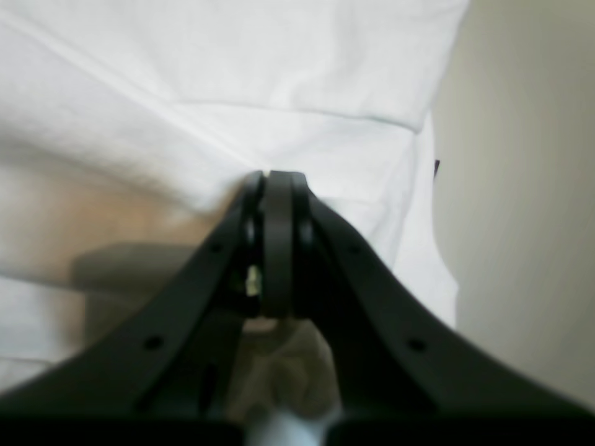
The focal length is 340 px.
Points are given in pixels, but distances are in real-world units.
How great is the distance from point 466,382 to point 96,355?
0.059 meters

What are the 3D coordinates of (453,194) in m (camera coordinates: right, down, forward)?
(0.069, -0.013, 0.155)

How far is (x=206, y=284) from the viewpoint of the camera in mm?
72

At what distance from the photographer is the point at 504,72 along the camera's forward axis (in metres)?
0.156

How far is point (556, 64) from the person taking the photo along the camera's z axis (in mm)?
165

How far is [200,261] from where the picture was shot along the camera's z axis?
0.260ft

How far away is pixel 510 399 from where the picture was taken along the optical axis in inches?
1.96

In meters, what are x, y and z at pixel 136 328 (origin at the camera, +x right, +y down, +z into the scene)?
(-0.030, 0.019, 0.061)

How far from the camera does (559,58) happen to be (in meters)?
0.165

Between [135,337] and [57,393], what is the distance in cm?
1.4

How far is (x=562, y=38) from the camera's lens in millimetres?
165

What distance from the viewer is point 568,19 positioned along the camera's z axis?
0.543 ft

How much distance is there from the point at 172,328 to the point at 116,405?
0.054 feet

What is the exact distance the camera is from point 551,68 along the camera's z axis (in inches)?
6.47

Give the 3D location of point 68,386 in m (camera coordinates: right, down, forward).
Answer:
(-0.034, 0.024, 0.048)
